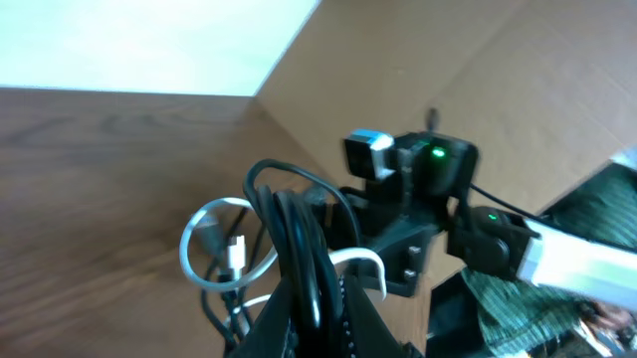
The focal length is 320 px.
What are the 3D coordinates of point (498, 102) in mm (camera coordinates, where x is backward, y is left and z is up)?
(-805, -444, 192)

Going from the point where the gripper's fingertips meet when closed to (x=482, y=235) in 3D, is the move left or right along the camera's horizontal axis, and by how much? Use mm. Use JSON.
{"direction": "right", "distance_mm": 167}

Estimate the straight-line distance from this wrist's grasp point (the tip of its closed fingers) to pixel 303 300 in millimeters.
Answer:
17

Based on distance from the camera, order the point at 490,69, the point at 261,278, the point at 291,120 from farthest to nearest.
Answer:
the point at 291,120
the point at 490,69
the point at 261,278

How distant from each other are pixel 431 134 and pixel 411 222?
131mm

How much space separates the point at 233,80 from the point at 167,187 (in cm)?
46.2

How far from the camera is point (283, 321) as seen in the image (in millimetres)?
67

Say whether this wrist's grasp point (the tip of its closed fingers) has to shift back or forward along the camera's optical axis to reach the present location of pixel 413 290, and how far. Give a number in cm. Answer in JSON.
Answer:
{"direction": "forward", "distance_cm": 16.9}

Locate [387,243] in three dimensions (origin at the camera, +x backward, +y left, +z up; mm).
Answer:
(-249, -51, -49)

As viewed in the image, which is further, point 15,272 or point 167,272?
point 167,272

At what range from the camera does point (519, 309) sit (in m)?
0.936

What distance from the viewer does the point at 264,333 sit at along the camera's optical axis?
0.061 m

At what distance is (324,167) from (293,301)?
932 mm

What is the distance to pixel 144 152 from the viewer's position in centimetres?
55.1

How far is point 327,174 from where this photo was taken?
1.008 meters

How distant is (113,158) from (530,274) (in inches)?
22.58

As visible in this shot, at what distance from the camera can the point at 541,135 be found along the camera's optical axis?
78.7cm

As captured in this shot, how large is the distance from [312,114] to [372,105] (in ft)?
0.614

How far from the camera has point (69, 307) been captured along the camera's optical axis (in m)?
0.325

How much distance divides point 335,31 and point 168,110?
1.649 ft

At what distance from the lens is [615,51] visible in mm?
702

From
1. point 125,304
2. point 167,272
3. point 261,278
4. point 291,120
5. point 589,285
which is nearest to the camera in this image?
point 589,285

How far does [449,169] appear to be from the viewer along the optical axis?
0.336 meters

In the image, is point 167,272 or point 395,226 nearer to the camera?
point 395,226

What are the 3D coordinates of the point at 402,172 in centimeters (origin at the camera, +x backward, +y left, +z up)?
(-29.6, -7.5, 0.6)

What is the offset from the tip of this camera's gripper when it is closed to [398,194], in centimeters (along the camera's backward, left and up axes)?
(-21.3, -7.5, 1.9)
